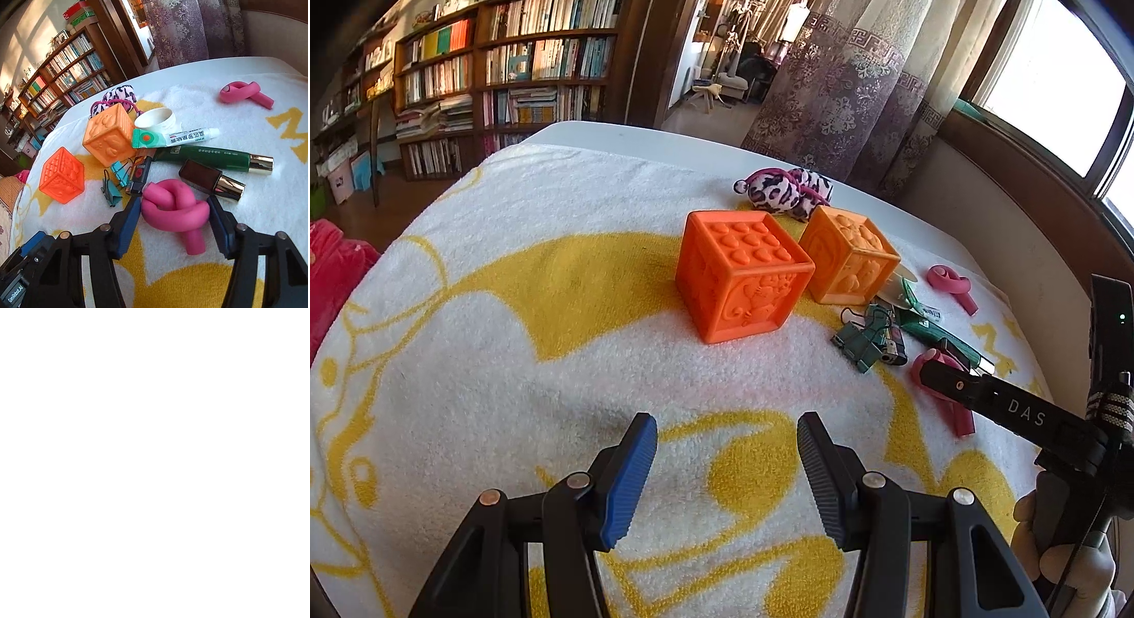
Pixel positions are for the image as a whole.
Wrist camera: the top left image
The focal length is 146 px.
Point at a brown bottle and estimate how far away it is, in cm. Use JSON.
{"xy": [209, 180], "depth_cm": 11.8}
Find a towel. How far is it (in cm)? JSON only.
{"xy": [282, 189], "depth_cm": 10.6}
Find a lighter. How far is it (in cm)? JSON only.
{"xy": [140, 176], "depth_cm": 14.8}
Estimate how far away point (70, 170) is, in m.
0.16
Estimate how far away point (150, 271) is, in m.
0.10
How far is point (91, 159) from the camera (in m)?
0.21
